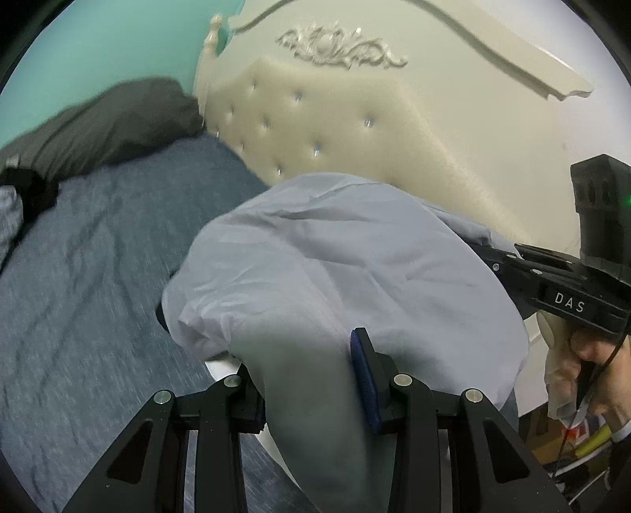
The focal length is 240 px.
Operator: Q: distance between the spot at pixel column 342, row 69 and the spot at pixel column 247, row 425? Give it in centimetres. Roughly is fine.
Robot: 57cm
Operator: Depth reading at the spot at pixel column 342, row 69? Give it in centimetres. Roughly is fine.
Robot: 39cm
Operator: Which is at less depth: the spot at pixel column 162, row 238 or the spot at pixel column 327, row 471?
Robot: the spot at pixel column 327, row 471
Operator: Given 10cm, is the spot at pixel column 247, row 425 nearer the camera than that?
Robot: yes
Operator: As seen in the photo, which lies farther from the camera: the spot at pixel column 384, row 371 or the spot at pixel column 370, row 150?
Robot: the spot at pixel column 370, row 150
Operator: Along the viewing direction, how far away is the spot at pixel column 369, row 397? Give it in centimetres. Roughly is fine.
Robot: 8cm
Operator: In the actual world, the spot at pixel column 162, row 238 is how far from the spot at pixel column 384, row 371? Give it in centimetres. Roughly is fine.
Robot: 49cm
Operator: In three-dimensional space, how far apart are the spot at pixel column 369, row 397 and the spot at pixel column 370, row 150? Give it in centimetres. Roughly is fine.
Robot: 44cm
